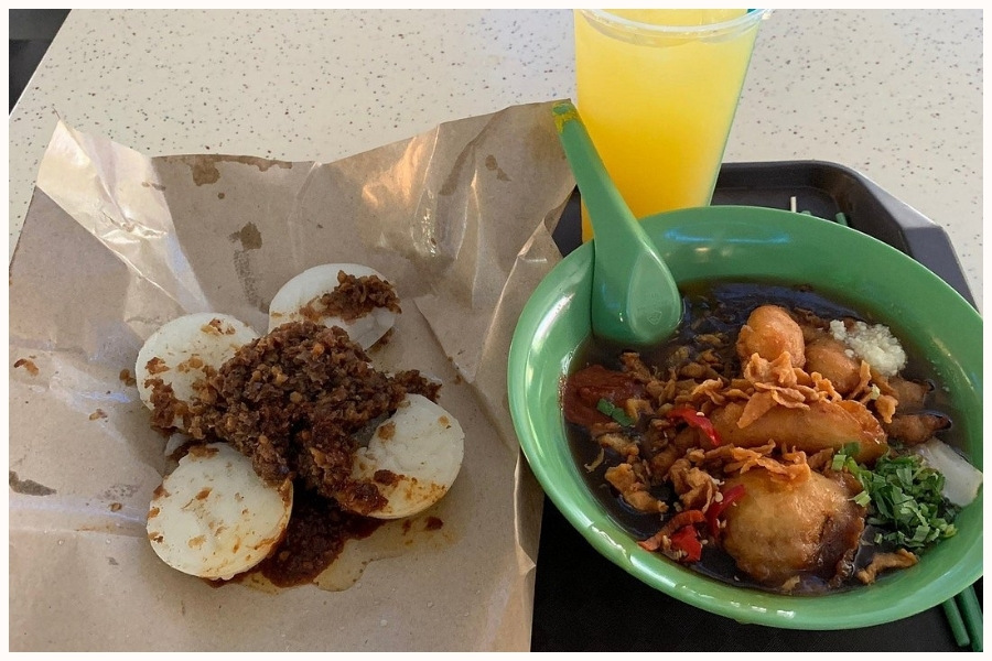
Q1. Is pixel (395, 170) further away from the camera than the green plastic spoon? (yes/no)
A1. yes

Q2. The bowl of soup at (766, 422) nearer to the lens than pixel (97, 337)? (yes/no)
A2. yes

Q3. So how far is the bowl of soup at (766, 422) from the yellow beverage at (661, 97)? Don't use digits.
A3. fifteen centimetres

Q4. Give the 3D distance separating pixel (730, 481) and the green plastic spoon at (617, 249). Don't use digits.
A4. eleven centimetres

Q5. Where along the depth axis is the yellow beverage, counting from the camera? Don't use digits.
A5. forty-five centimetres

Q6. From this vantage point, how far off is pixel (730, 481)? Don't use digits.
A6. forty centimetres

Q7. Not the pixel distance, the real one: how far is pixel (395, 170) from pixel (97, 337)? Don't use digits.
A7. sixteen centimetres

